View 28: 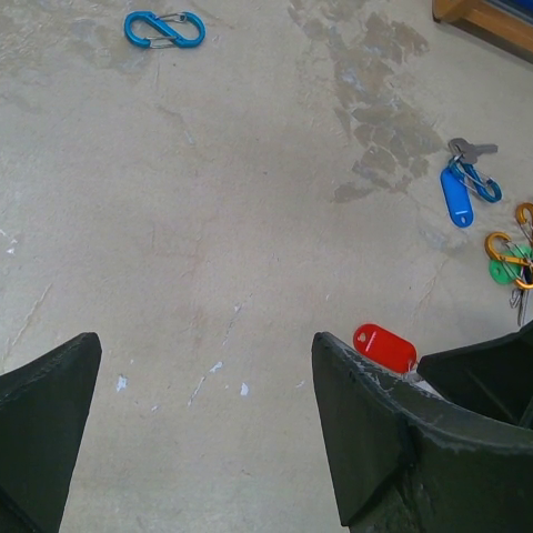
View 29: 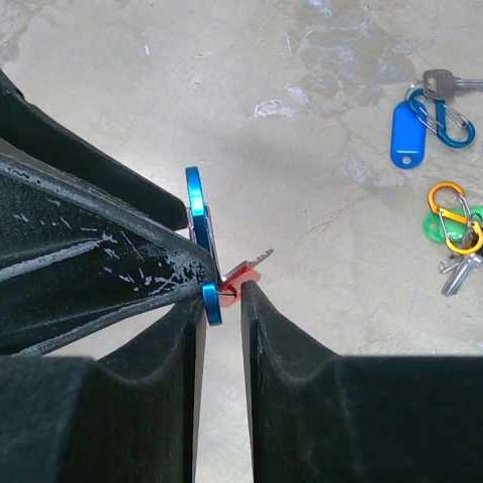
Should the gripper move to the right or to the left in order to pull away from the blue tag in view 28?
Left

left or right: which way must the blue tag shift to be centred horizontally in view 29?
Left

